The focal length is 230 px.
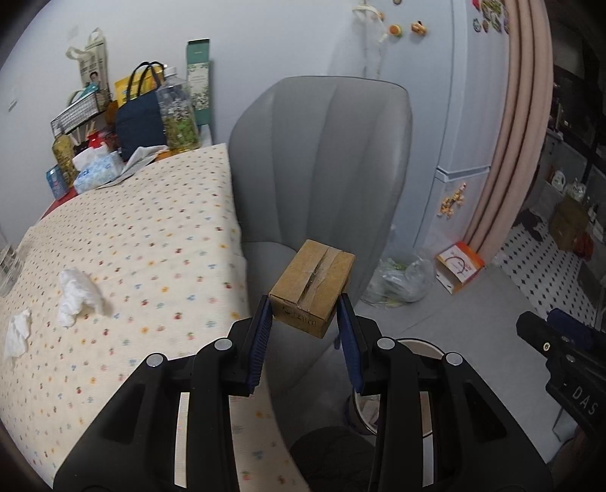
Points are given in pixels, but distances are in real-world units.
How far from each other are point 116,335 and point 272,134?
53.8 centimetres

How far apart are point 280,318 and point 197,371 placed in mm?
64

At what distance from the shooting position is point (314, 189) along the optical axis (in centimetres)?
53.2

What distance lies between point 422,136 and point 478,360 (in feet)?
3.227

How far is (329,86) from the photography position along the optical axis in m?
0.450

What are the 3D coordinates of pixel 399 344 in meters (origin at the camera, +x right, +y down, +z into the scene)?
(0.036, 0.038, 0.075)

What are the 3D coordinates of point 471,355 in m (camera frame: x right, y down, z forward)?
(0.750, 0.503, 0.740)

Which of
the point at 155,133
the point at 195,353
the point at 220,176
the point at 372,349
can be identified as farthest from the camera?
the point at 155,133

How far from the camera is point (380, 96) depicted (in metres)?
0.350

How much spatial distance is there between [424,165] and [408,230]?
1.084 ft

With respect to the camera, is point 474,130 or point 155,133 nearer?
point 155,133

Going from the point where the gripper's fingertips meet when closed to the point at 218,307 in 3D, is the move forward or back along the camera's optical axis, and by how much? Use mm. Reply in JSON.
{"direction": "forward", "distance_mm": 55}

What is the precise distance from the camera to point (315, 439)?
10.44 inches

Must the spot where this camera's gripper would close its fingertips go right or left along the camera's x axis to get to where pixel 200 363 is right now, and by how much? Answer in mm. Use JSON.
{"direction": "left", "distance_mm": 34}

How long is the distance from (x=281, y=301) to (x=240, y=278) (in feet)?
0.446

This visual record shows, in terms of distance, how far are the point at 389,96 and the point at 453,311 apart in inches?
40.00

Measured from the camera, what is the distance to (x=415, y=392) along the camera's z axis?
0.052 meters

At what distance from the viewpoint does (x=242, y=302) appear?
8.32 inches

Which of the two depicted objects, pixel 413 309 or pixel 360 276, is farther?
pixel 413 309

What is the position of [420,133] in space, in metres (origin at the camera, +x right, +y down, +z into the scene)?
(0.457, -0.424, 0.750)

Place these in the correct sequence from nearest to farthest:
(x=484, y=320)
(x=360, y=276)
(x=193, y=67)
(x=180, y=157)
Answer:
(x=360, y=276) → (x=180, y=157) → (x=193, y=67) → (x=484, y=320)

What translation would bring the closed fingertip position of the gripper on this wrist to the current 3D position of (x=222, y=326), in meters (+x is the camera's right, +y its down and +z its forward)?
(-0.065, 0.033, 0.041)

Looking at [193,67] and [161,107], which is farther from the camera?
[193,67]

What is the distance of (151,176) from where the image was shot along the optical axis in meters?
0.406

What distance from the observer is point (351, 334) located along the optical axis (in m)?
0.088

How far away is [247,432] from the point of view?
0.111 metres

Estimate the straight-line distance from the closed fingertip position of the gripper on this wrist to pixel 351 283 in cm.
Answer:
33.2
